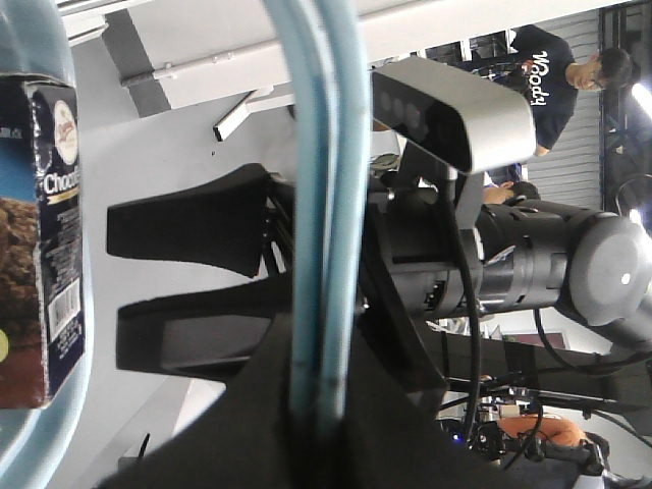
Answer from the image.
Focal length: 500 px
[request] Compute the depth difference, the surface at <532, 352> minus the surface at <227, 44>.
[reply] -30.5 inches.
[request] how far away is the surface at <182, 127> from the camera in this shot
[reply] 64.3 inches.
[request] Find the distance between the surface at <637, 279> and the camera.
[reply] 11.5 inches.
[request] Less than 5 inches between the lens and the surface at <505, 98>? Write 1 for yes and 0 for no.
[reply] 0
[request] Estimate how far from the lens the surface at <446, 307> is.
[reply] 9.4 inches.
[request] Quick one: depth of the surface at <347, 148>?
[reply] 3.1 inches.
